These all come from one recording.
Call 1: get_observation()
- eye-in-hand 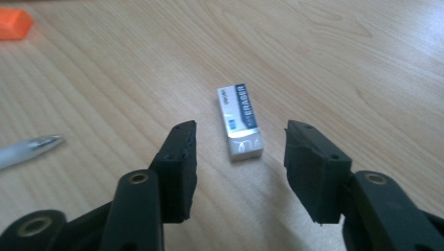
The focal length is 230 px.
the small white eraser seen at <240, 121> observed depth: 12.6 centimeters
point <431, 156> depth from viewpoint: 12.3 centimeters
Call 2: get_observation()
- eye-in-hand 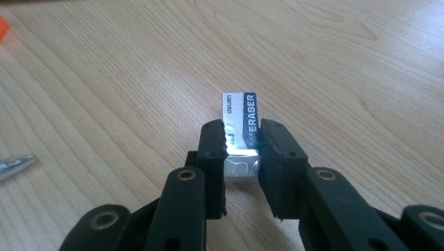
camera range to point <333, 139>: 12.1 centimeters
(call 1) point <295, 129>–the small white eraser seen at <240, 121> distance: 4.1 centimeters
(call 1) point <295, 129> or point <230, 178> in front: point <295, 129>
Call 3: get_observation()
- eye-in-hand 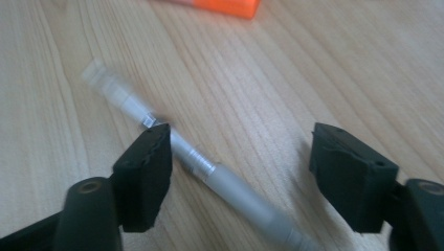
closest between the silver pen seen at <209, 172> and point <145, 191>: point <145, 191>
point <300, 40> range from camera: 13.3 centimeters
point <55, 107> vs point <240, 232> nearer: point <240, 232>
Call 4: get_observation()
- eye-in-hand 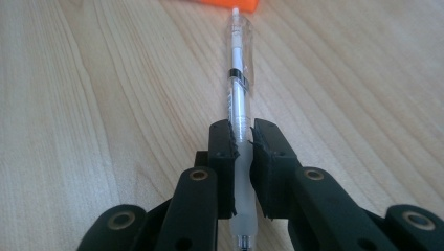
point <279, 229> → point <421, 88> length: 11.0 centimeters
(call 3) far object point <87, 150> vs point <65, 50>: point <65, 50>
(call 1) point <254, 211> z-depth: 11.5 centimeters
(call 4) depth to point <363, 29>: 14.2 centimeters
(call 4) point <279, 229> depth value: 9.7 centimeters
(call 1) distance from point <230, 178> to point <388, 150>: 8.9 centimeters
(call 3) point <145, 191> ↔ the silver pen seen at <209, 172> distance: 4.4 centimeters
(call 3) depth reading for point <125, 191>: 6.6 centimeters
